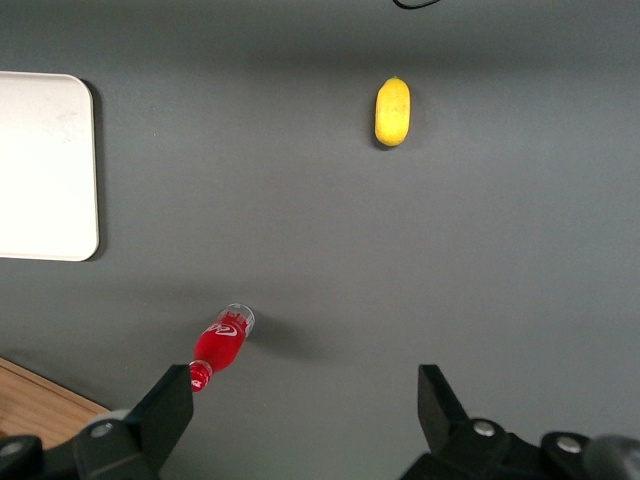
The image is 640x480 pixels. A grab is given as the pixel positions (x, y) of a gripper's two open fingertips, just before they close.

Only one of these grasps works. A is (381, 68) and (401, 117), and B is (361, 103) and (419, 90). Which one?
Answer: B

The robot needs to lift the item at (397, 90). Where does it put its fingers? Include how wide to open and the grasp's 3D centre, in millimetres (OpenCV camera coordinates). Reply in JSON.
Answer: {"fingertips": [[368, 111], [413, 115]], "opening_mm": 64, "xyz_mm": [93, -178, 540]}

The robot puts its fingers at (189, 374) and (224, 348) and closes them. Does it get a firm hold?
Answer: Yes

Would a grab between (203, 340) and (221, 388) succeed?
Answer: Yes

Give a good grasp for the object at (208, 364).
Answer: [[191, 349], [224, 378]]

